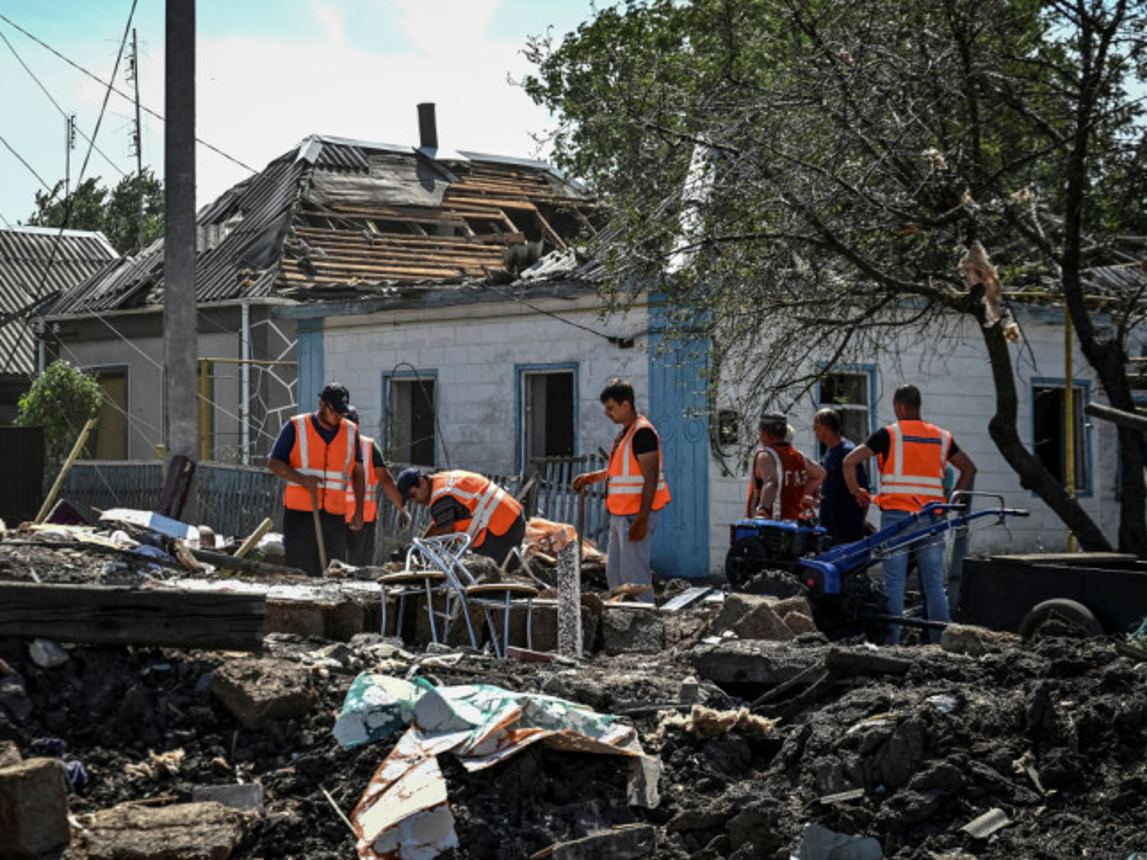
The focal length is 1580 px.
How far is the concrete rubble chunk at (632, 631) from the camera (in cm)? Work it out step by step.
Endpoints: (601, 630), (663, 630)
Physical size ≈ 37.3 cm
Size in the image = 663 - 601 = 62 px
Depth = focal length · physical size / size in the image = 1580 · 37.3 / 62 = 950.5 cm
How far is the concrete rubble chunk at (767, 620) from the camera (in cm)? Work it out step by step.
Endpoints: (732, 630), (795, 633)
Physical size ≈ 36.0 cm
Size in the image = √((795 - 732)² + (633 - 630)²) = 63 px
Depth = focal length · physical size / size in the image = 1580 · 36.0 / 63 = 902.9 cm
